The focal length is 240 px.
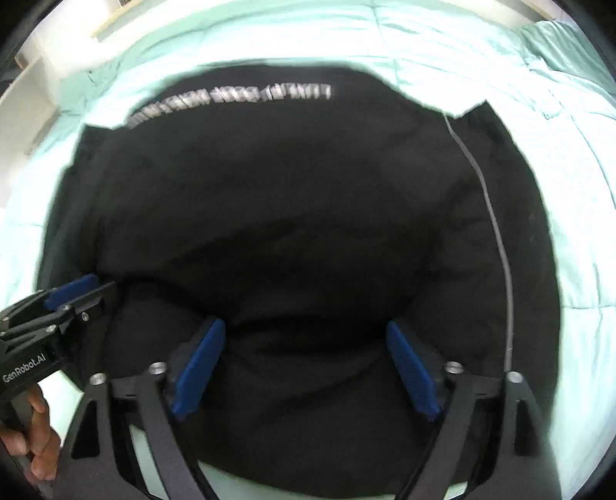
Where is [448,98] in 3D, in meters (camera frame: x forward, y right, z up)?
(0.226, 0.194, 0.219)

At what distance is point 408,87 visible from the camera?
0.771ft

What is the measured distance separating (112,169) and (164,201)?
0.052 metres

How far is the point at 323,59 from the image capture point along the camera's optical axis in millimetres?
279

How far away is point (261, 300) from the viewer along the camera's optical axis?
0.106 metres

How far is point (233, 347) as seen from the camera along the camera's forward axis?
11.4 cm

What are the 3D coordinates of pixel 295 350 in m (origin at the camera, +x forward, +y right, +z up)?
(0.112, -0.006, -0.046)

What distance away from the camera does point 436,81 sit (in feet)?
0.778

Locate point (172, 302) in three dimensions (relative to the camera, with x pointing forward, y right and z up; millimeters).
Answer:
(107, -70, -23)

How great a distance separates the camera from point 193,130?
0.103m

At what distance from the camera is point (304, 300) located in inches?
4.18

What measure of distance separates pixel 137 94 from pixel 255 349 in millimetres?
544

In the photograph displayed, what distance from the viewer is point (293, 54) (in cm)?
29.0

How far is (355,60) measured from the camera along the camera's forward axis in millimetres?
270
